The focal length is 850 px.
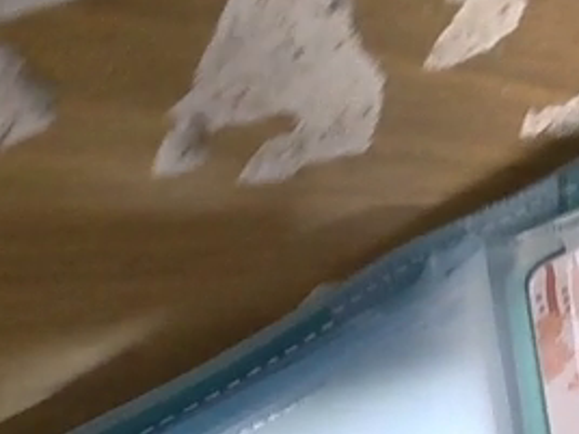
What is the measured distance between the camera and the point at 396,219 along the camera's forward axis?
0.120m

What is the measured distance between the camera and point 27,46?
89 mm

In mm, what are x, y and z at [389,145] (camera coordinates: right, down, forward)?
(14, -10, 116)

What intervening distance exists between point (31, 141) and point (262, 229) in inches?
1.25

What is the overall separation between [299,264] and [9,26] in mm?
48

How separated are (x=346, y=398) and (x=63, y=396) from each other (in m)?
0.036

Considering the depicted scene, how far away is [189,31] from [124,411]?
4.7 centimetres

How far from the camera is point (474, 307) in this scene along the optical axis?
12.1cm

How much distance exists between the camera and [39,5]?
88 millimetres

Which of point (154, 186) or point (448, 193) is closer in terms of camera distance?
point (154, 186)

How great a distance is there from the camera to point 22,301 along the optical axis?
9.6 cm

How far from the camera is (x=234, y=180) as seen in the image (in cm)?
10.5

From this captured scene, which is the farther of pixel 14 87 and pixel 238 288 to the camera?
pixel 238 288

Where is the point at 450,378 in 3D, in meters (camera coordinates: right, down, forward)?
(0.023, 0.023, 0.121)

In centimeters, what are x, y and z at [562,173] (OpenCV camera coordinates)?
(4.2, -0.7, 13.2)

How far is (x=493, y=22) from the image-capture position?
11.9 cm

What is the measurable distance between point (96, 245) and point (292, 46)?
34mm

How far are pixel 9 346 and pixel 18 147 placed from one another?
0.076 ft

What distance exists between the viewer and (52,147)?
0.306 feet

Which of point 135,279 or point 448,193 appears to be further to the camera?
point 448,193

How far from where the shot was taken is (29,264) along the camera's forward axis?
95mm
